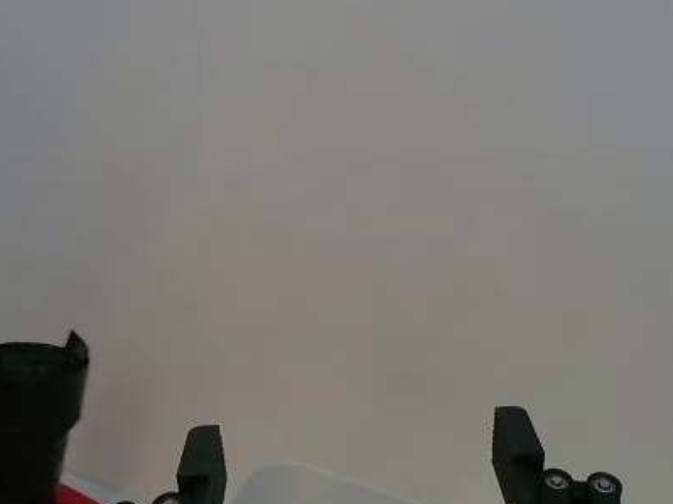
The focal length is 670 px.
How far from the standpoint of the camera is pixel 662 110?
13.45 inches

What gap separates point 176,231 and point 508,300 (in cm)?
21.2

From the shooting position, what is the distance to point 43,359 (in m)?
0.323

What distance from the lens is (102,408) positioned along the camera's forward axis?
47.9 centimetres

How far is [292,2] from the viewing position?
375mm

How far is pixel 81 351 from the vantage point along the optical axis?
342 mm

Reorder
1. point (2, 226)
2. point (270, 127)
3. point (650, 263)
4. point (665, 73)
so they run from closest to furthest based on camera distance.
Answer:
point (665, 73) → point (650, 263) → point (270, 127) → point (2, 226)

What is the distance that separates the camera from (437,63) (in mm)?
364

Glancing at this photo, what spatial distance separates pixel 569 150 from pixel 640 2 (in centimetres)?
8.2

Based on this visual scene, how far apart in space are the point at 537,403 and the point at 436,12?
23.5 centimetres

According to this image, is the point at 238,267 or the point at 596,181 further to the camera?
the point at 238,267

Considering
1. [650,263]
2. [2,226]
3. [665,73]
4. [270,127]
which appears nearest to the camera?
[665,73]

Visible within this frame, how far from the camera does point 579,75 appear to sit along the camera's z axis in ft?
1.140

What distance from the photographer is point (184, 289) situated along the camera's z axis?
43.8 cm

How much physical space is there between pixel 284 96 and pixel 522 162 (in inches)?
5.60

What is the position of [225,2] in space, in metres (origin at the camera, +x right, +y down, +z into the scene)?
(-0.065, -0.146, 0.384)

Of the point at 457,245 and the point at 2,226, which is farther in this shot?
the point at 2,226

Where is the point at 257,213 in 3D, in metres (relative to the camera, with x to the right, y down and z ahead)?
(-0.049, -0.024, 0.413)

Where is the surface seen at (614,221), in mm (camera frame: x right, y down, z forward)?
(153, -17, 362)

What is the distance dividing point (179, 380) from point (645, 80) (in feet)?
1.120

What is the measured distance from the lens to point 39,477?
0.329m

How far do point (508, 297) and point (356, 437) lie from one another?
0.137m
